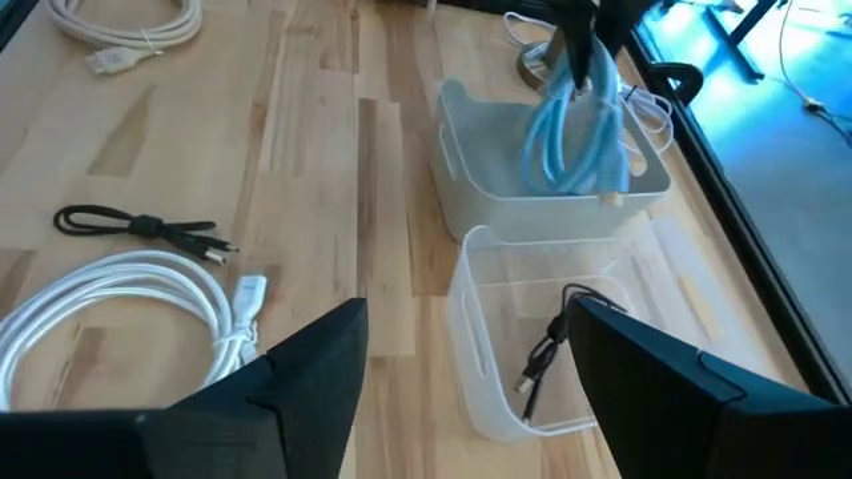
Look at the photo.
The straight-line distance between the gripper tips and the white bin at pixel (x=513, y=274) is 27.8 centimetres.
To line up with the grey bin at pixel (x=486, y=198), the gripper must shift right.
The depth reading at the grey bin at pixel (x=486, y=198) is 31.8 centimetres.
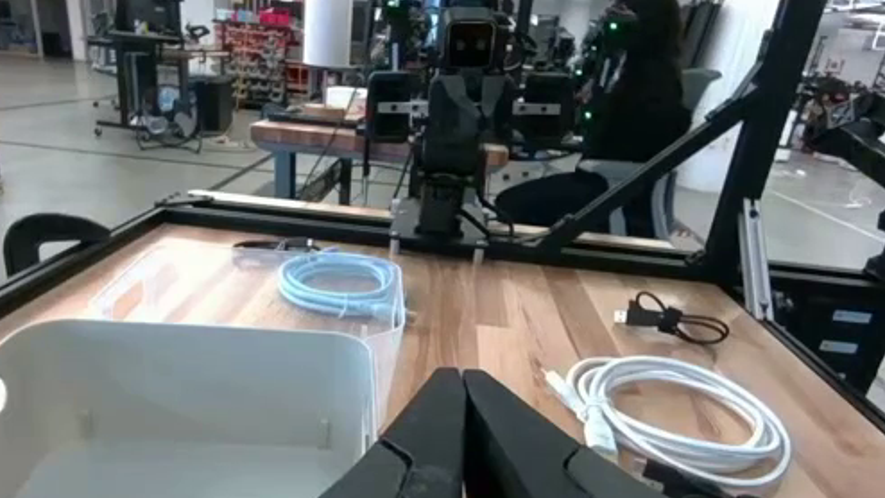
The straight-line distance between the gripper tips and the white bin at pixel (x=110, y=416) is 31.2 centimetres.
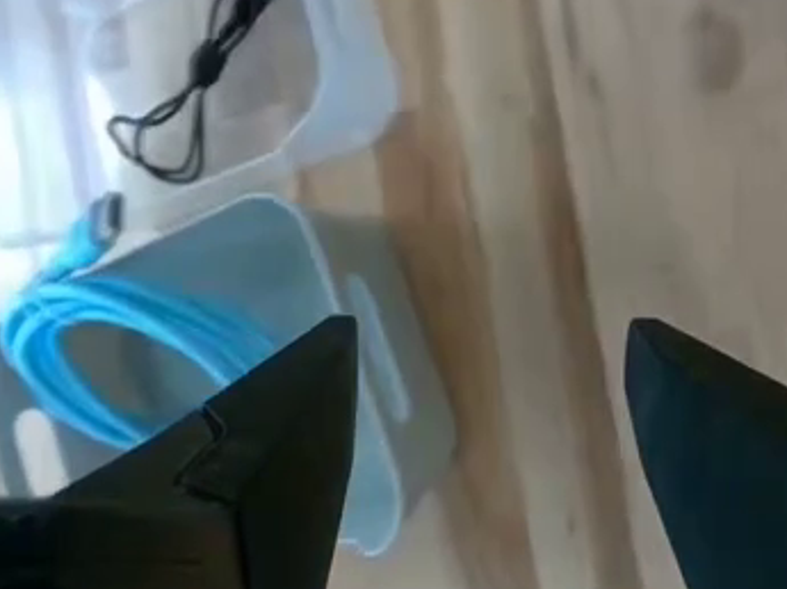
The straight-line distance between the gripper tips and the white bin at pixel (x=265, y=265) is 26.5 centimetres.
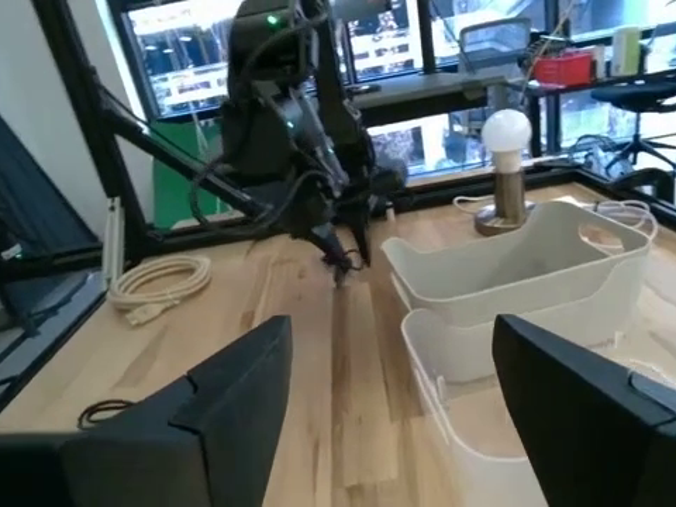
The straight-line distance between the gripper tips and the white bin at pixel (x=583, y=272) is 27.6 centimetres.
